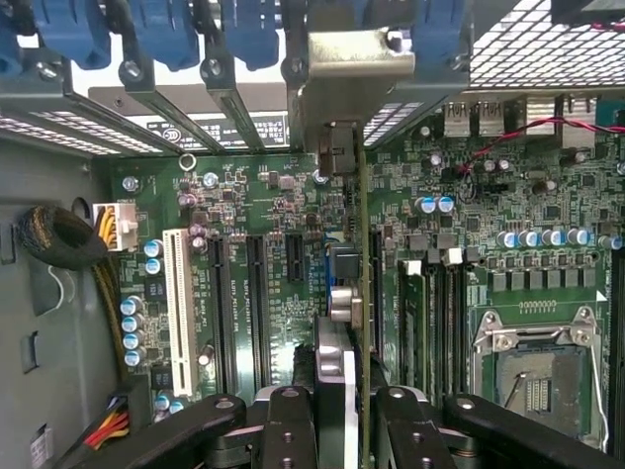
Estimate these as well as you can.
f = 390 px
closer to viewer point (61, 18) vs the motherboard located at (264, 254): point (61, 18)
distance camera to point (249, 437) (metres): 0.095
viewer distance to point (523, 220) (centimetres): 21.5
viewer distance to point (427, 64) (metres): 0.097
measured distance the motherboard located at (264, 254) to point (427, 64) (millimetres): 134
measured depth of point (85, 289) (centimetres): 19.0
